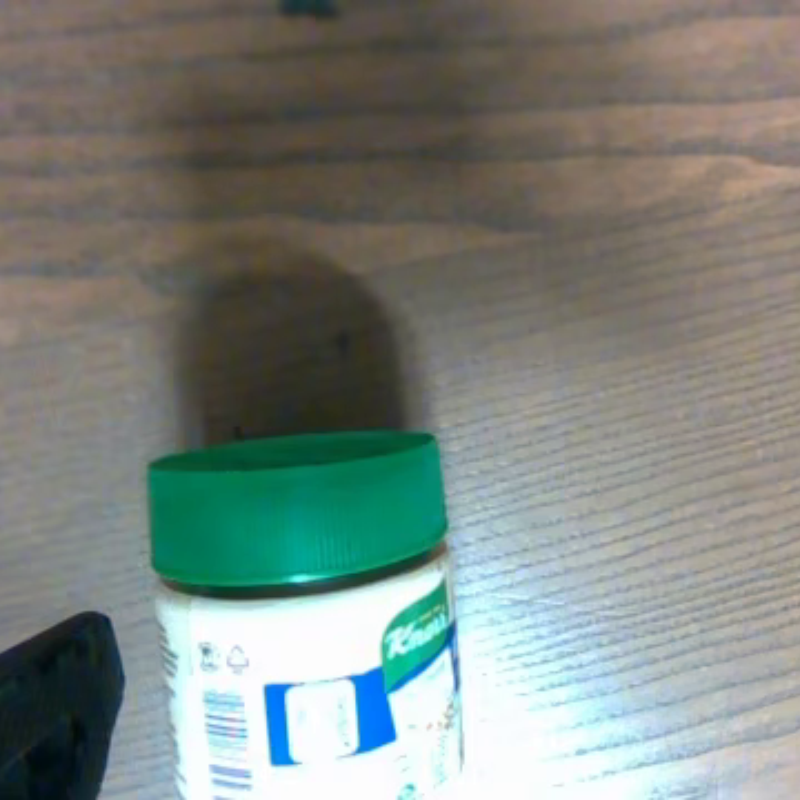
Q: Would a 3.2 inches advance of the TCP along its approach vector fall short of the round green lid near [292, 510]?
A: nope
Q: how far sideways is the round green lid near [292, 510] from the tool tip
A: From here, 0.031 metres left.
